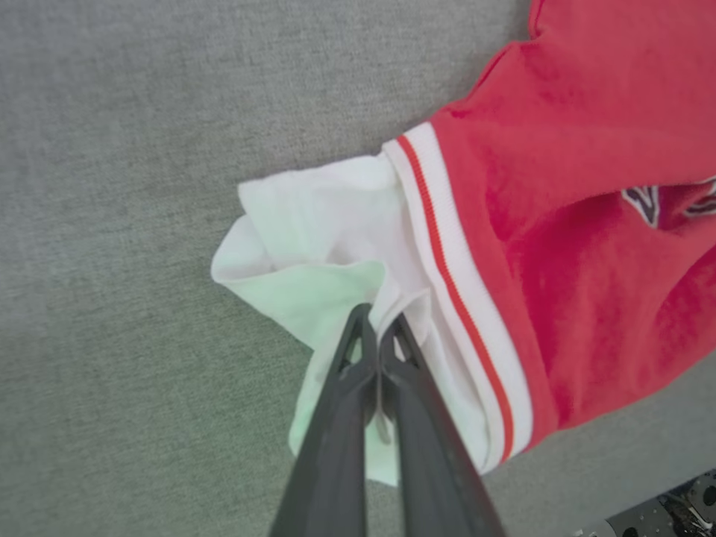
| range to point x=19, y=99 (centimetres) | 12 |
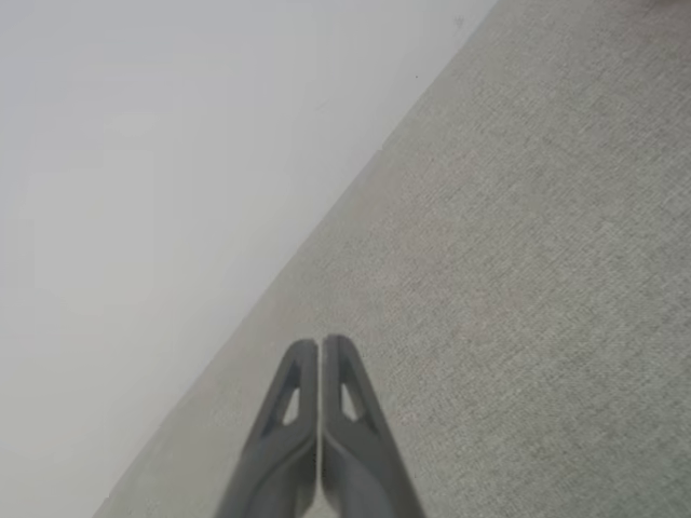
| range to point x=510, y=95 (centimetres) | 30 |
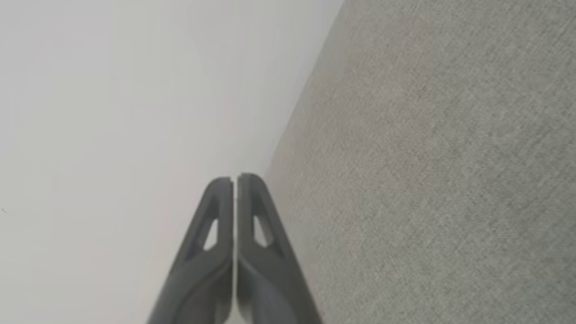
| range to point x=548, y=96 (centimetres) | 18 |
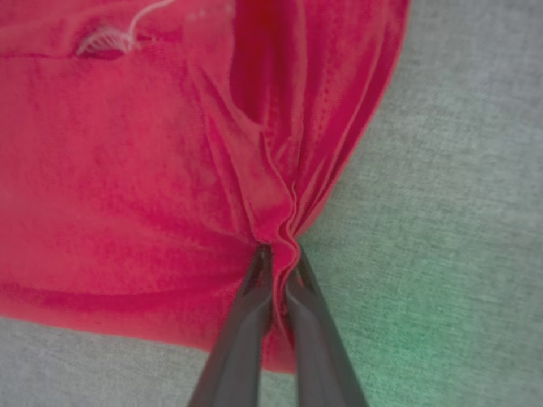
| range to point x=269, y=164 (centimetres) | 8 |
